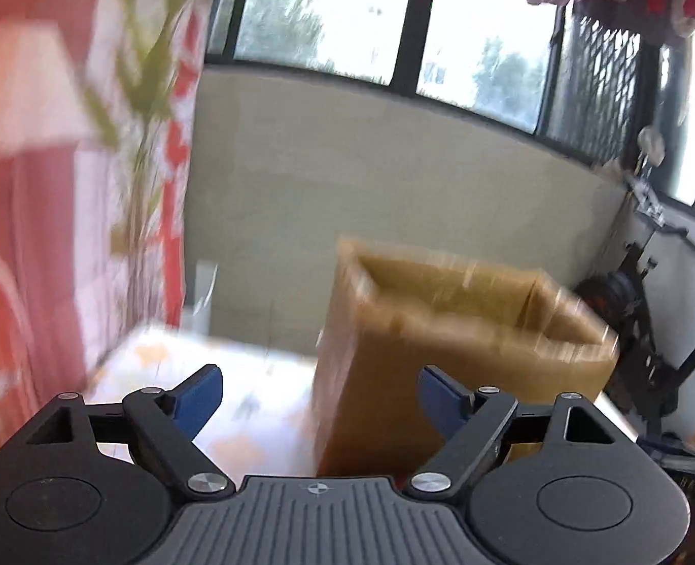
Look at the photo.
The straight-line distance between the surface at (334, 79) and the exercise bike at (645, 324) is 1.7 m.
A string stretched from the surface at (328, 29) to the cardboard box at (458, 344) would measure 1.5 m.
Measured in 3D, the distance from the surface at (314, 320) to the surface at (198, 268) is 0.6 m.
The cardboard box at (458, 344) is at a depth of 0.3 m.
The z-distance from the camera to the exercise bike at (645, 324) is 1.3 m.
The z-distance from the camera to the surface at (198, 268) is 1.1 m.
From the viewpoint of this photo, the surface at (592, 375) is 0.3 m away.
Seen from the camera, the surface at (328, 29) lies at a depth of 1.3 m.
